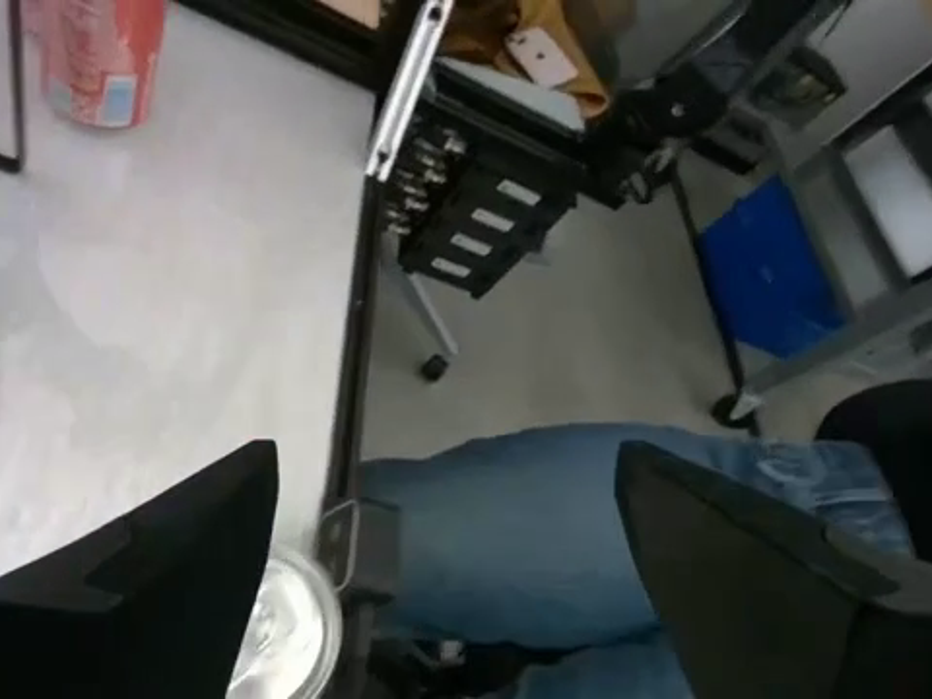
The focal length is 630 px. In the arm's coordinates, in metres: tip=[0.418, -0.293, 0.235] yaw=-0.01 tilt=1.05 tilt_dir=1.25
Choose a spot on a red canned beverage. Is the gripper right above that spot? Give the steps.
Red canned beverage: at (101, 32)
Where the gripper would land: (161, 671)
Offset right in the picture: about -0.115 m
Offset up in the picture: about 0.302 m
Picture right, in the arm's axes = (cos(yaw), sin(yaw)) = (cos(-0.01), sin(-0.01)) = (1.000, -0.010)
Picture up, in the arm's axes = (-sin(yaw), cos(yaw)) = (0.010, 1.000)
Move = offset right * picture right + offset up * picture up = -0.115 * (1.000, -0.010) + 0.302 * (0.010, 1.000) = (-0.112, 0.303) m
Goal = tip + move = (0.418, -0.293) + (-0.112, 0.303) = (0.306, 0.010) m
Distance to move = sqrt((-0.112)^2 + 0.303^2) = 0.323 m
Lined up (within 0.02 m)? 0.323 >= 0.02, so no
